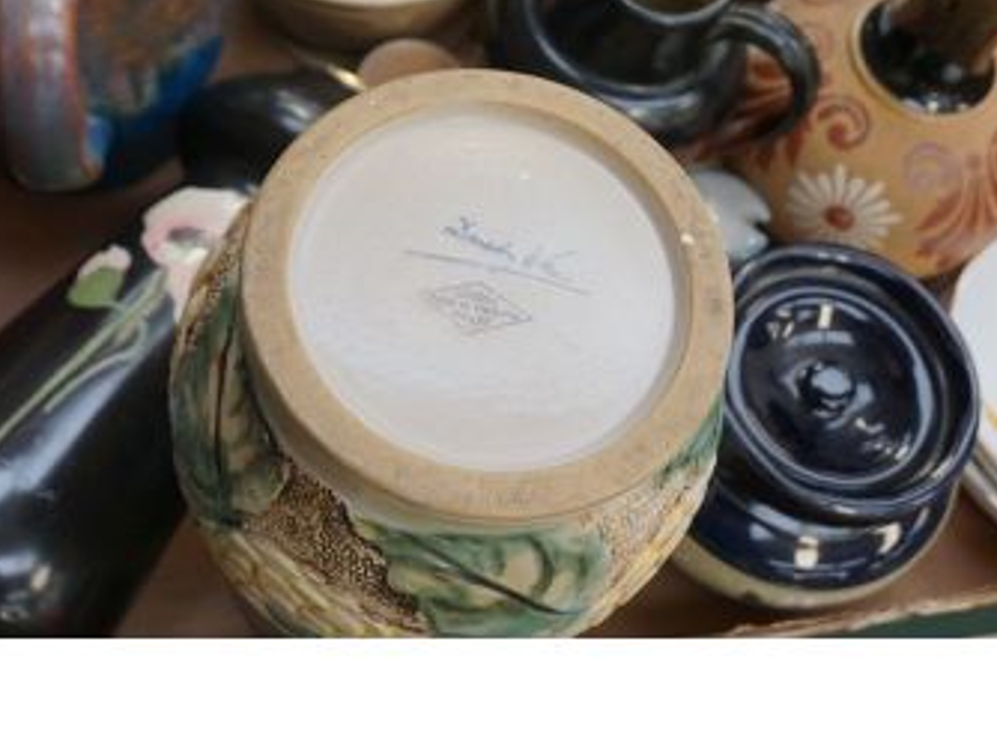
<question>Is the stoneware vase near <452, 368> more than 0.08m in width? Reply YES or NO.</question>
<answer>YES.</answer>
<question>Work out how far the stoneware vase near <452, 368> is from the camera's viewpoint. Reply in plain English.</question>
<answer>The stoneware vase near <452, 368> is at a depth of 0.665m.</answer>
